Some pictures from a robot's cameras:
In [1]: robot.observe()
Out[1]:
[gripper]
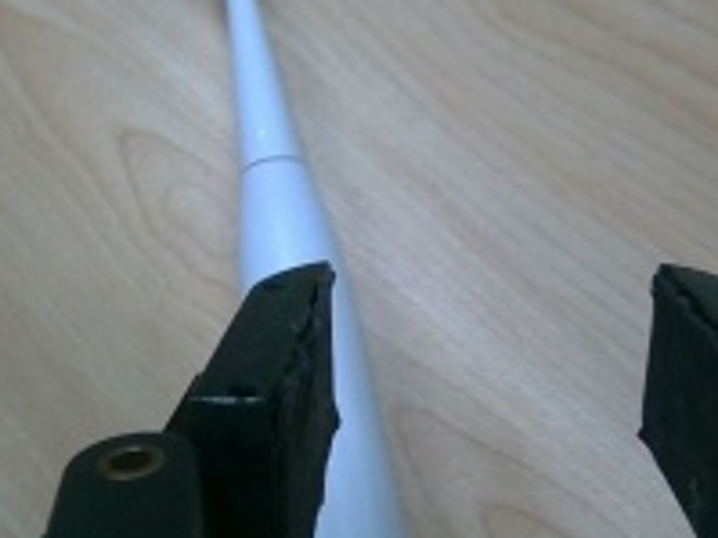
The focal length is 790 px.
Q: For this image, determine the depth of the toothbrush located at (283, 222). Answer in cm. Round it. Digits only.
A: 17
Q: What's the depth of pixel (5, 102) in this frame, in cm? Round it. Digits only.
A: 21
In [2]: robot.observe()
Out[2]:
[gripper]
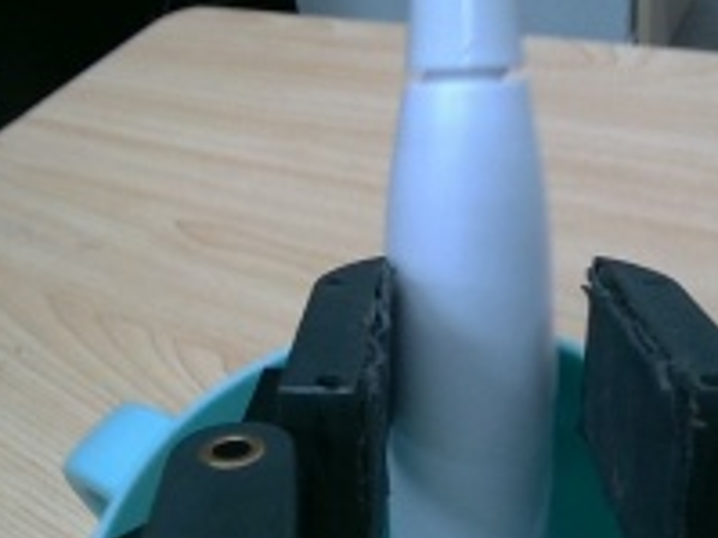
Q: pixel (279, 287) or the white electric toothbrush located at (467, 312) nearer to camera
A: white electric toothbrush located at (467, 312)
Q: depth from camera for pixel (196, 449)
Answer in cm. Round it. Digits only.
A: 7
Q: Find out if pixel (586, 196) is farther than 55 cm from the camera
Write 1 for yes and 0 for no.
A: 0
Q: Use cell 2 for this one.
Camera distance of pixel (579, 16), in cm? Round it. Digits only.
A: 138
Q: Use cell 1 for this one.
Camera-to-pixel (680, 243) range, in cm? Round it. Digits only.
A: 18
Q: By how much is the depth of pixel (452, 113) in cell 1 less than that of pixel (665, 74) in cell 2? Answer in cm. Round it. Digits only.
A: 16
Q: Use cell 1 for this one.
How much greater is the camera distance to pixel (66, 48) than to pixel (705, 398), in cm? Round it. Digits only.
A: 13
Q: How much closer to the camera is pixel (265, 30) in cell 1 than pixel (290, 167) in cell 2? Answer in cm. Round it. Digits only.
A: 15
